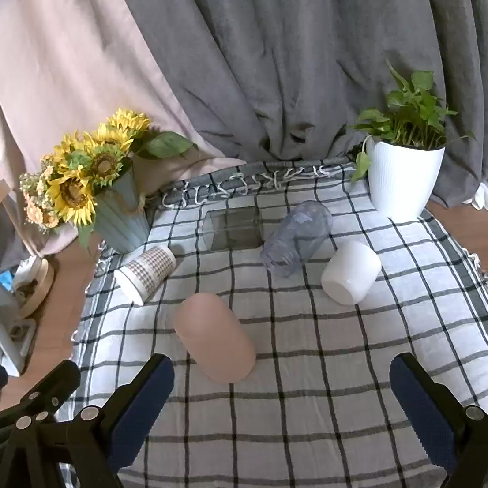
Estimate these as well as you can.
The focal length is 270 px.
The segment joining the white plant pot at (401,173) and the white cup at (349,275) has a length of 8 in.
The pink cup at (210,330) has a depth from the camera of 10 in.
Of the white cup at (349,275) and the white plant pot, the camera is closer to the white cup.
